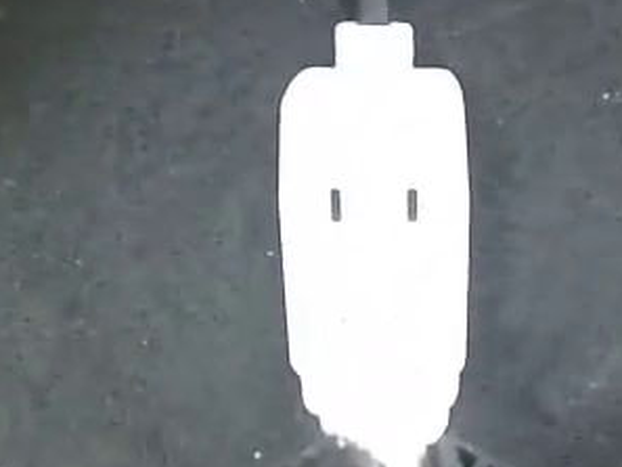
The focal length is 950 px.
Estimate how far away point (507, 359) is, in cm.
18.0
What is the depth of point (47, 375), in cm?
17.8
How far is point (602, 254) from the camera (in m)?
0.171
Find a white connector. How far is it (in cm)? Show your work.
Location: (373, 164)
Opposite edges: (373, 26), (373, 455)
Span in the image = 455 − 26 = 429 px
Real span ≈ 6.4 cm
Distance = focal length × real span ÷ span in the image = 950 × 6.4 ÷ 429 = 14.2 cm
